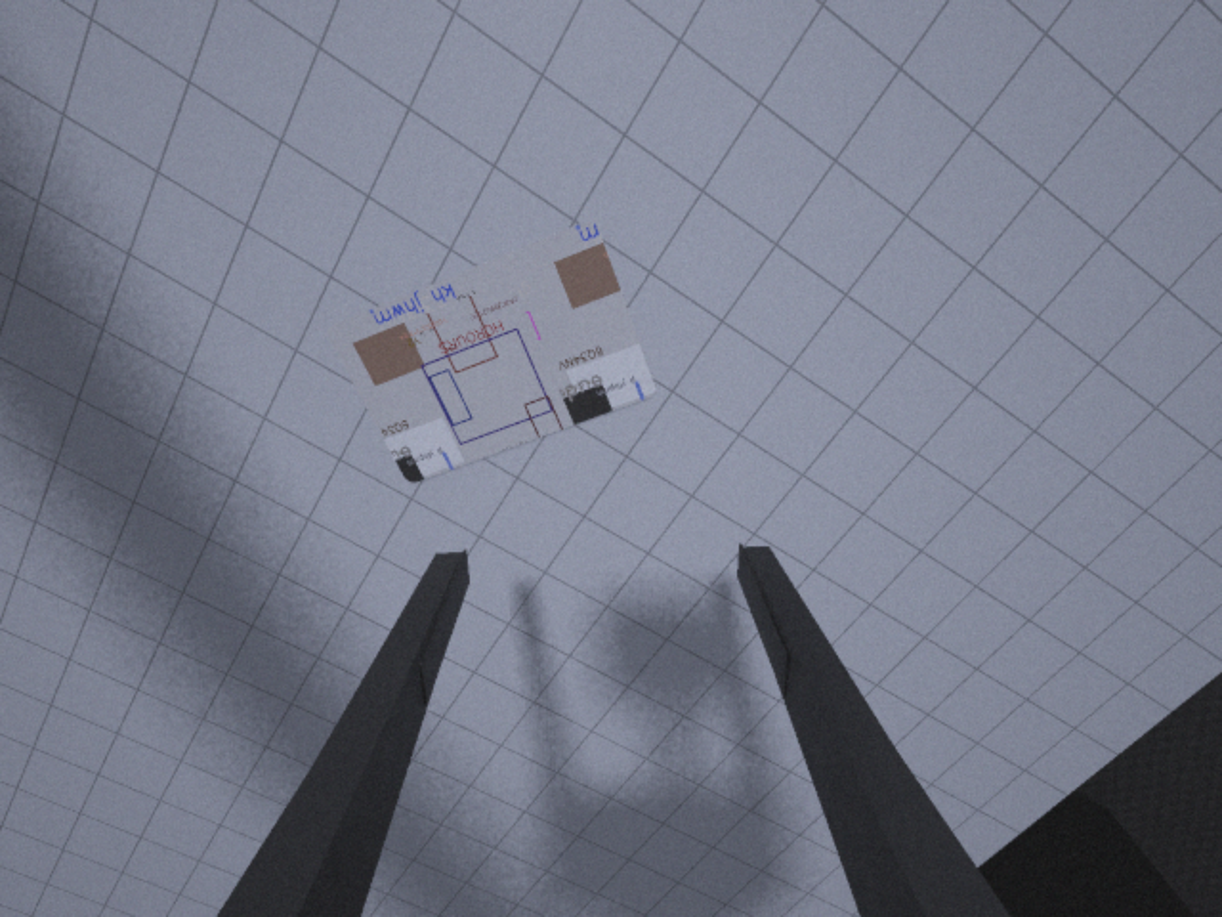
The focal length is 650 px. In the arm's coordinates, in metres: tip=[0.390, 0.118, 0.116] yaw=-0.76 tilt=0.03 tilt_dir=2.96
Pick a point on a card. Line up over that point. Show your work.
Card: pixel (497, 354)
Where the gripper would land: (607, 456)
Error right in the picture ~ -0.032 m
Error up in the picture ~ 0.033 m
Picture right, in the arm's axes = (cos(yaw), sin(yaw)) = (cos(-0.76), sin(-0.76)) = (0.725, -0.689)
Picture up, in the arm's axes = (-sin(yaw), cos(yaw)) = (0.689, 0.725)
Move = error right * picture right + error up * picture up = -0.032 * (0.725, -0.689) + 0.033 * (0.689, 0.725) = (0.000, 0.046) m
Target = tip + move = (0.390, 0.118) + (0.000, 0.046) = (0.390, 0.164) m
Distance to move = sqrt(0.000**2 + 0.046**2) = 0.046 m
Lined up to begin with (within 0.02 m)? 0.046 >= 0.02, so no
